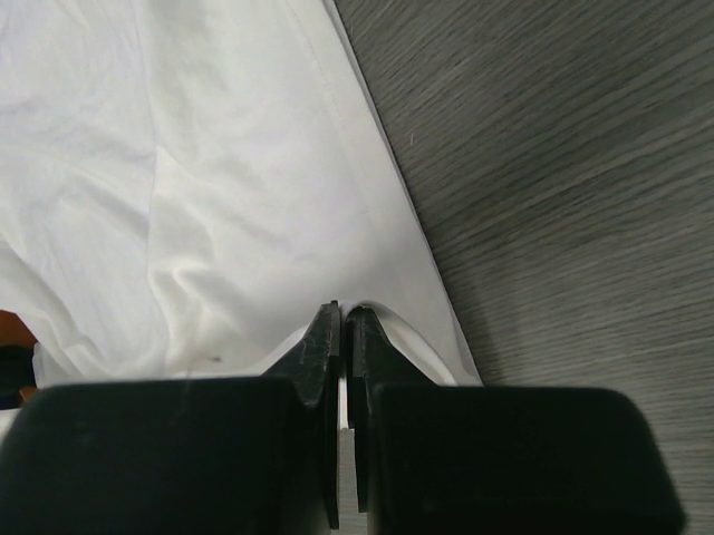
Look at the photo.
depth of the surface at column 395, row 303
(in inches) approximately 8.3 inches
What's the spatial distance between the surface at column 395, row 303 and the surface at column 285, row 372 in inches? approximately 5.0 inches
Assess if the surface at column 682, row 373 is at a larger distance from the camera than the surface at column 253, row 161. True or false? false
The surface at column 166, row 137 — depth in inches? approximately 10.4 inches
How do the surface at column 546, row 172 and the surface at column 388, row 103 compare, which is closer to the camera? the surface at column 546, row 172
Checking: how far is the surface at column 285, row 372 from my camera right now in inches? approximately 3.5 inches
